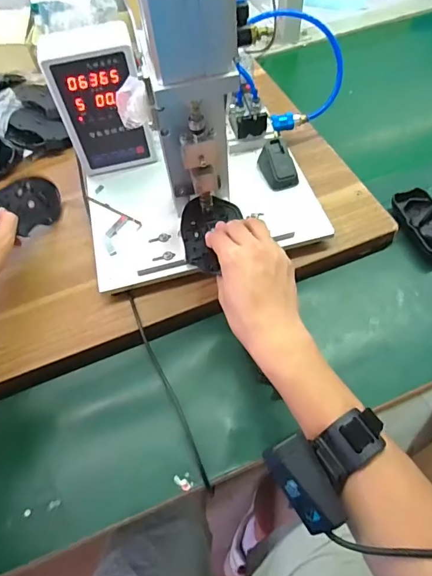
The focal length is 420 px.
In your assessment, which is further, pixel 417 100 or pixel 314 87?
pixel 417 100

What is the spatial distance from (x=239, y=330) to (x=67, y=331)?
0.24 m

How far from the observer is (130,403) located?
495 millimetres

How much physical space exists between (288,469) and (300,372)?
8.0cm

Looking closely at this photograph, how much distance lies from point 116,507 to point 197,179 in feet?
1.16

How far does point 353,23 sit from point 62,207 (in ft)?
2.63

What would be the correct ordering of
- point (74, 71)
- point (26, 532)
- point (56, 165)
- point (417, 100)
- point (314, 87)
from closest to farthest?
point (26, 532), point (74, 71), point (56, 165), point (314, 87), point (417, 100)

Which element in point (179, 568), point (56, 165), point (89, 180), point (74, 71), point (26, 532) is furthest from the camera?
point (56, 165)

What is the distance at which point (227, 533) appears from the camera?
103.0 cm

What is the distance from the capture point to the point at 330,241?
55.3 centimetres

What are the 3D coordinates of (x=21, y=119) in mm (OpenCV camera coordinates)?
(-323, -280, 684)

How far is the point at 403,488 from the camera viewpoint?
12.56 inches

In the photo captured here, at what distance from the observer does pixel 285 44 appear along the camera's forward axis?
2.849ft

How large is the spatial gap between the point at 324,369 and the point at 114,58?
42.3 cm

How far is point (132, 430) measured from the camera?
483mm

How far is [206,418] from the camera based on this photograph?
0.48 meters

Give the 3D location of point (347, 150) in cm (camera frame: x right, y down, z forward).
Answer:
(41.1, -42.9, 128.7)

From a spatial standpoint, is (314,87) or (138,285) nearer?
(138,285)

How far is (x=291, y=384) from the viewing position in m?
0.37

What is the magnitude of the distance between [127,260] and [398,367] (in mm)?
346

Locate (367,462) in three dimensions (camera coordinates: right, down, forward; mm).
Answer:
(116, 133, 330)

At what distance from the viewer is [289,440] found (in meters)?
0.33
